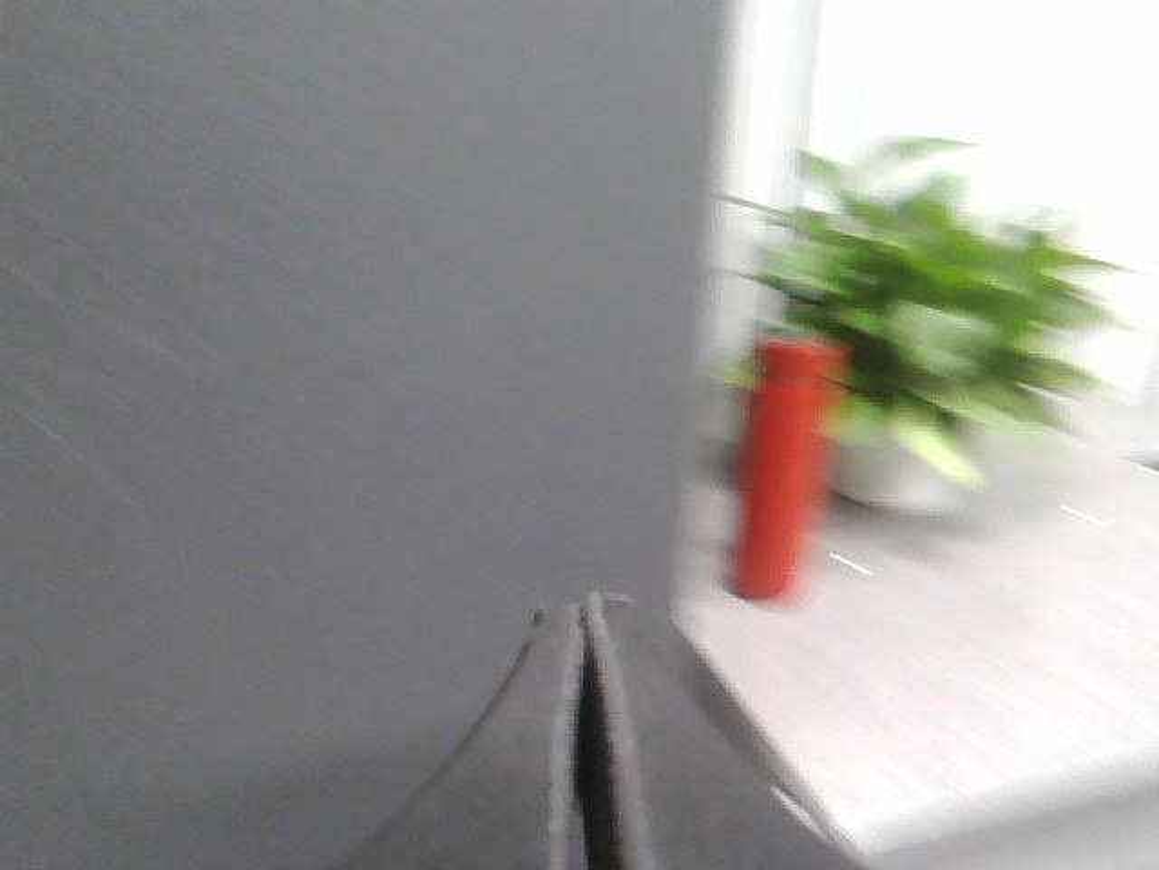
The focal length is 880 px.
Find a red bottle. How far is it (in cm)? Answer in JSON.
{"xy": [786, 444], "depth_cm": 68.0}
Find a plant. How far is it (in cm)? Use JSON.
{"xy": [951, 307], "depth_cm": 80.6}
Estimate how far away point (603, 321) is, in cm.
36.2
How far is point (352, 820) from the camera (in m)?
0.409
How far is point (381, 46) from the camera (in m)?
0.303
